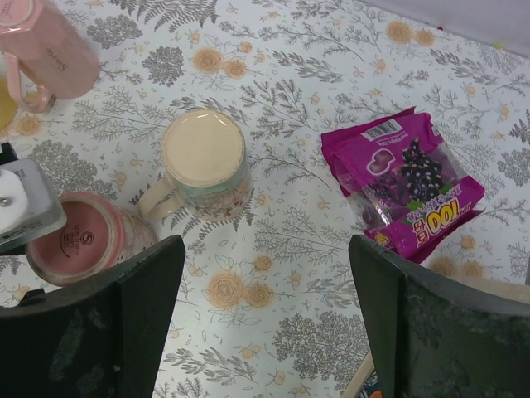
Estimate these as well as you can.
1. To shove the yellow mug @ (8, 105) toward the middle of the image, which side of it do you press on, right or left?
left
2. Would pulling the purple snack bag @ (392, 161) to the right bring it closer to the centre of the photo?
no
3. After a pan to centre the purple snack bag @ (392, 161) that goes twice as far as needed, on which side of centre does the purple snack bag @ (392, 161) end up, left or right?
left
